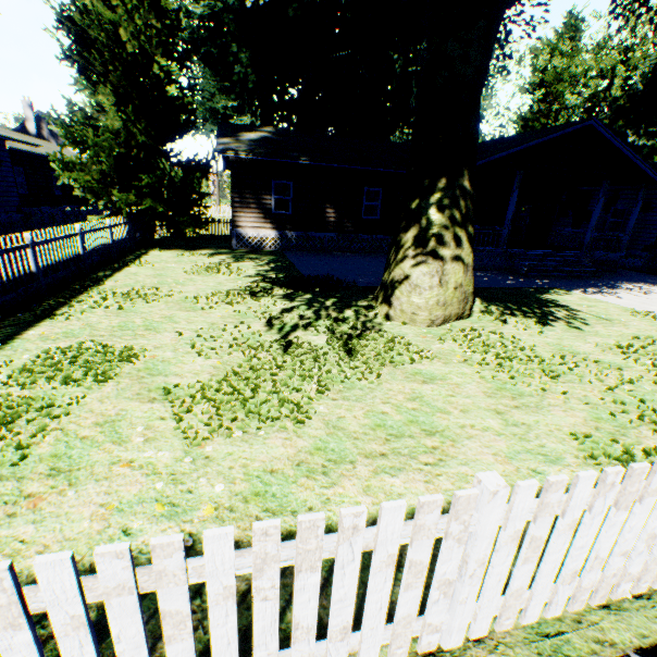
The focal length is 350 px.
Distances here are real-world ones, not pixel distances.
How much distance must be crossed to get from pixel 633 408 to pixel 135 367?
7.62 meters

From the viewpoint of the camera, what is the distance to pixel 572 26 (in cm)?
3983

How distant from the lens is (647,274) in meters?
19.5

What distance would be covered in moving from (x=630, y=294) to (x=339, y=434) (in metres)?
15.4

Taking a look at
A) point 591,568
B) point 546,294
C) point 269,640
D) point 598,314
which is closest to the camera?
point 269,640

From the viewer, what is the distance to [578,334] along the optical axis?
848 cm

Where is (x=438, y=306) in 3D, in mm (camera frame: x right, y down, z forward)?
(2581, -520, 8162)

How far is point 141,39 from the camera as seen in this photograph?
44.2 feet

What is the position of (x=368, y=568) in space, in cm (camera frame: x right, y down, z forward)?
(30, 183, 264)

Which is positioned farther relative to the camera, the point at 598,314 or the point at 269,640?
the point at 598,314

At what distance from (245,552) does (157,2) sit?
19191mm

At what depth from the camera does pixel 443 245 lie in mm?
8263

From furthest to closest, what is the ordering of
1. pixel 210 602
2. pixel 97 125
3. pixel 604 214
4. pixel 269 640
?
pixel 604 214, pixel 97 125, pixel 269 640, pixel 210 602

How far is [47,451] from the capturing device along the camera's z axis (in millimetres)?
3565

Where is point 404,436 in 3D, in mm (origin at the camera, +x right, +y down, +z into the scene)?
(916, 1311, 4211)

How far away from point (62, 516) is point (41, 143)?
4153 cm

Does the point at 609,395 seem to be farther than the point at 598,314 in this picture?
No

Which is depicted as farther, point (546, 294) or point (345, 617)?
point (546, 294)

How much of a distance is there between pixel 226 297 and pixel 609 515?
8896 mm

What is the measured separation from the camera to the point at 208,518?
2.96 meters

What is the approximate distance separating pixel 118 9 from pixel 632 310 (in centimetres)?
2078

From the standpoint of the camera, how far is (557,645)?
2153 millimetres

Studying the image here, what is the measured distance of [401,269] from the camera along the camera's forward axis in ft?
28.2
